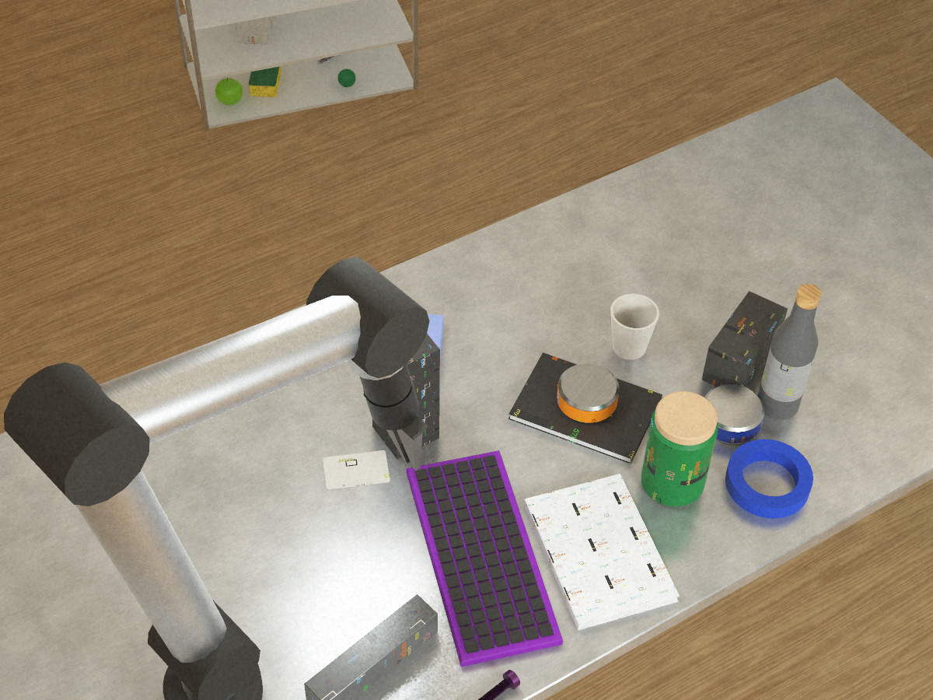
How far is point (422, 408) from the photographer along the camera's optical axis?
6.535ft

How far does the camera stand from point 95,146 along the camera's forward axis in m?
3.402

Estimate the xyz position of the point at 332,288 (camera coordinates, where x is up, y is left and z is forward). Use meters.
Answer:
(0.063, 0.138, 1.537)

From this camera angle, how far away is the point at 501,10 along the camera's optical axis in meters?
3.759

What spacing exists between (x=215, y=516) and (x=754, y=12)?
2343mm

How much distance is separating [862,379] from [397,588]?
747mm

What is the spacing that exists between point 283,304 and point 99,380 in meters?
0.405

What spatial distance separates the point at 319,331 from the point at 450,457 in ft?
1.977

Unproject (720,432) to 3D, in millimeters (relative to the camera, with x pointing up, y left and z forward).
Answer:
(-113, -348, 2053)

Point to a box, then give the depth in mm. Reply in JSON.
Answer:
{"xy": [743, 342], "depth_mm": 2091}

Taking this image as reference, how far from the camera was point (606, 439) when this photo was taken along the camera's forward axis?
205.5cm

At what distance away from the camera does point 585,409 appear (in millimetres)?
2047

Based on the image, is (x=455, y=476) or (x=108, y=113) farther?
(x=108, y=113)

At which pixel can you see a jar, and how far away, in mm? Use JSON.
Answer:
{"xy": [679, 449], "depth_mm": 1898}

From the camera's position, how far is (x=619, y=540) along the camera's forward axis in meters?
1.946

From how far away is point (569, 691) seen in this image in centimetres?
253.7

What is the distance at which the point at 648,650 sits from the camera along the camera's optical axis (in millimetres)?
2591

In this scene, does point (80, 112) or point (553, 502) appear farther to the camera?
point (80, 112)

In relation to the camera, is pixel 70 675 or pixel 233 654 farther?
pixel 70 675
